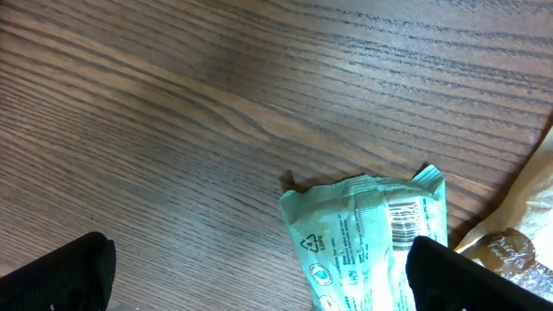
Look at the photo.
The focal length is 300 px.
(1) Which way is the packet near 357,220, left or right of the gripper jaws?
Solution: right
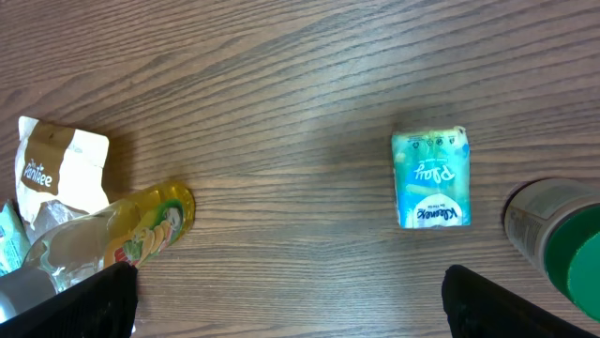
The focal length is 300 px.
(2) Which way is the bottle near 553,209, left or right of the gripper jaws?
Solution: right
